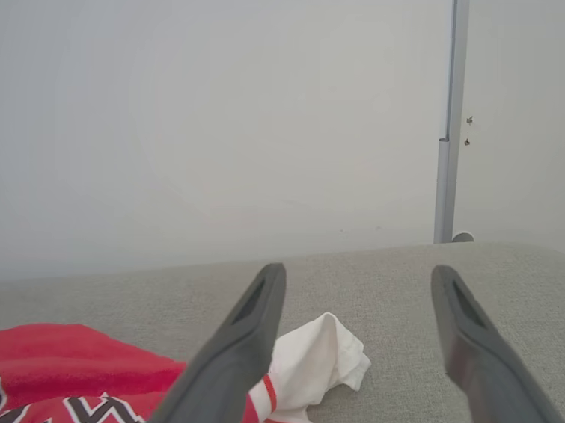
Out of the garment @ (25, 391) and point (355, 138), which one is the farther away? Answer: point (355, 138)
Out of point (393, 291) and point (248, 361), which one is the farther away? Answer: point (393, 291)
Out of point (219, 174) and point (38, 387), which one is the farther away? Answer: point (219, 174)
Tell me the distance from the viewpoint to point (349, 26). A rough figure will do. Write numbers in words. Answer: fifty-four centimetres
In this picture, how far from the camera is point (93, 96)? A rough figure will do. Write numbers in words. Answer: fifty-eight centimetres
